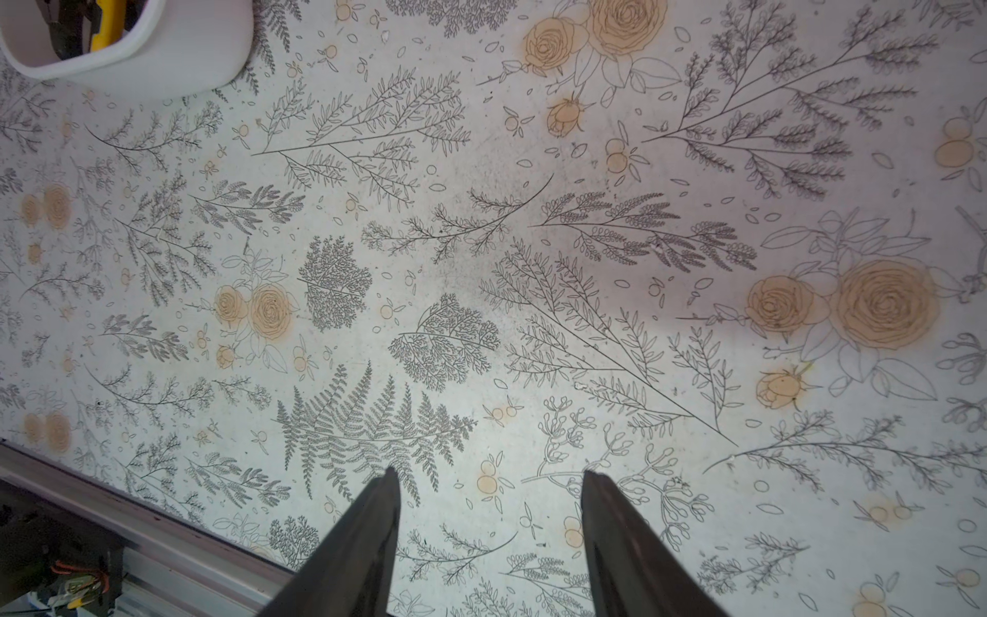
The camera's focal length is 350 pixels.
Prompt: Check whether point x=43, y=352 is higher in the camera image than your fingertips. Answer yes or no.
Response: Yes.

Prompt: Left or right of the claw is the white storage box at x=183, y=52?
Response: Left for the white storage box at x=183, y=52.

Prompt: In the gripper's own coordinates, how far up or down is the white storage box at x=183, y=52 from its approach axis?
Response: The gripper should go 12.3 cm up.

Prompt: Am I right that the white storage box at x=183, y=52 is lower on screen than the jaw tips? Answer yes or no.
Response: No.

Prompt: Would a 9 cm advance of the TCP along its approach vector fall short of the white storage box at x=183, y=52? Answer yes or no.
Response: yes

